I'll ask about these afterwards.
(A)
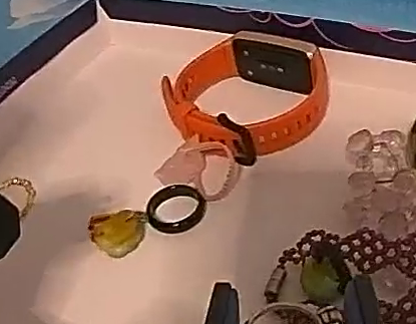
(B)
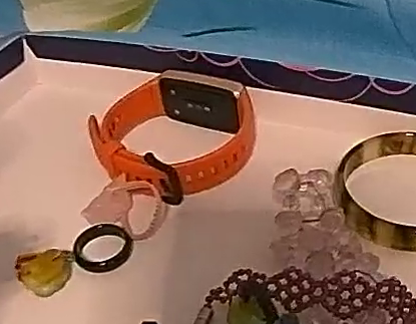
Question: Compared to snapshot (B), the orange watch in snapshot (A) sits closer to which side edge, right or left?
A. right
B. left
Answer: A

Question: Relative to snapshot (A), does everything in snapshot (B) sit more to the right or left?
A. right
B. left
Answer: B

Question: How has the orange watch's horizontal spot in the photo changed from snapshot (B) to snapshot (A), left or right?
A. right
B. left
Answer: A

